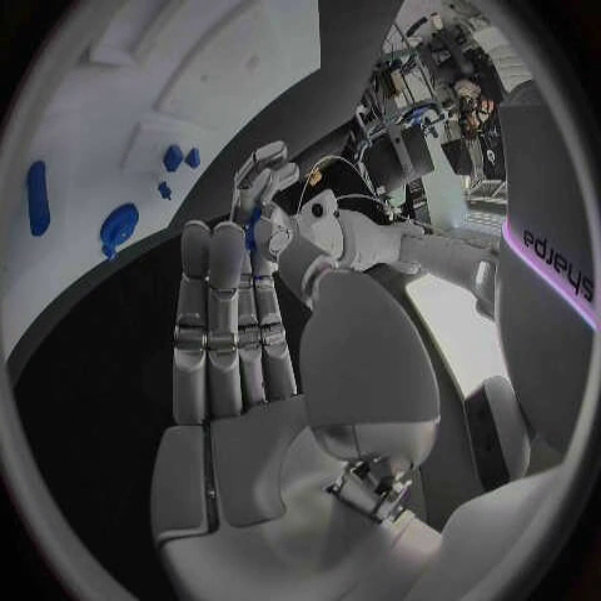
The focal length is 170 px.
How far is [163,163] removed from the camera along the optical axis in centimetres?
13.8

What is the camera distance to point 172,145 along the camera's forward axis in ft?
0.416

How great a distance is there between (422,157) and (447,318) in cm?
137.2

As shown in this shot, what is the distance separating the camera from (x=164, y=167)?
0.474ft

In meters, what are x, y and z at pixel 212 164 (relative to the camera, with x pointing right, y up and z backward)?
(-0.153, 0.198, -0.246)

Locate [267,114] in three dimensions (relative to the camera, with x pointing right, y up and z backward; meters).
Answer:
(-0.048, 0.248, -0.213)

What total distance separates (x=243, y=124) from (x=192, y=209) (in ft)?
0.799

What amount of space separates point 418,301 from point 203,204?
7.462ft

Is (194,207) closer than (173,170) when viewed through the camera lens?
No

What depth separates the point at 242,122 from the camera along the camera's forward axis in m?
0.191

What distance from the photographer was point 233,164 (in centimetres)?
31.3

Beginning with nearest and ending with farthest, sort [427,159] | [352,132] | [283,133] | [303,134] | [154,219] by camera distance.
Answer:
[154,219]
[283,133]
[303,134]
[427,159]
[352,132]

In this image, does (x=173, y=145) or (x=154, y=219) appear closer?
(x=173, y=145)

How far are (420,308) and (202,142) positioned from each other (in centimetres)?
225.3

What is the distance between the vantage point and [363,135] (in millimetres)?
846

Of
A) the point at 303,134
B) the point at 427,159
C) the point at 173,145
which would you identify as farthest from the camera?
the point at 427,159

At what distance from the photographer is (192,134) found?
0.138 m

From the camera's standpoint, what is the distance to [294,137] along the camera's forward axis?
0.383 meters

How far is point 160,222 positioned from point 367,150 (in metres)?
1.299

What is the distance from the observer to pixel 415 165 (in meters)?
0.825

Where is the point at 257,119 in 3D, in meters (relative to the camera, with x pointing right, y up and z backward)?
(-0.063, 0.236, -0.210)

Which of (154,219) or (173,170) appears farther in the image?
(154,219)

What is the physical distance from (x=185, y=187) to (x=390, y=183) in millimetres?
1273
